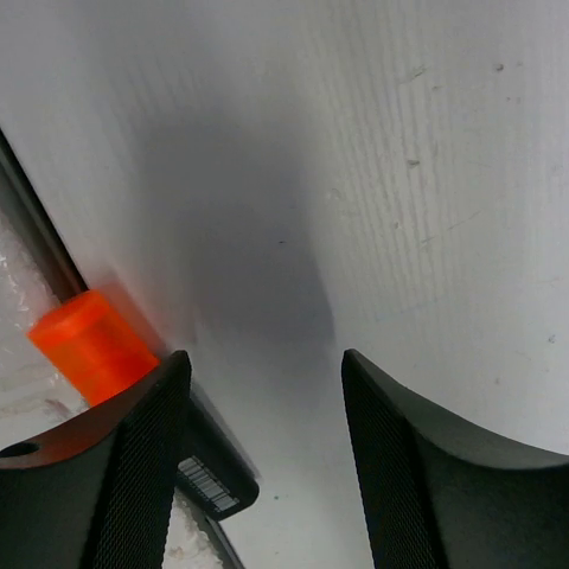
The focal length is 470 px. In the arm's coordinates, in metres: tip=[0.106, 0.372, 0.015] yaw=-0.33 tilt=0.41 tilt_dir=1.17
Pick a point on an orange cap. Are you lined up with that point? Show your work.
Orange cap: pixel (83, 337)
Going straight down, the gripper lands at: (265, 336)
Offset right in the picture ≈ -0.053 m
Offset up in the picture ≈ 0.012 m
Picture right, in the arm's axes = (cos(yaw), sin(yaw)) = (cos(-0.33), sin(-0.33)) = (0.946, -0.324)
Picture up, in the arm's axes = (-sin(yaw), cos(yaw)) = (0.324, 0.946)
Move = offset right × picture right + offset up × picture up = -0.053 × (0.946, -0.324) + 0.012 × (0.324, 0.946) = (-0.046, 0.029) m
Goal = tip + move = (0.106, 0.372) + (-0.046, 0.029) = (0.060, 0.401) m
Distance to move = √((-0.046)² + 0.029²) = 0.054 m
Lined up (within 0.02 m)? 0.054 ≥ 0.02, so no
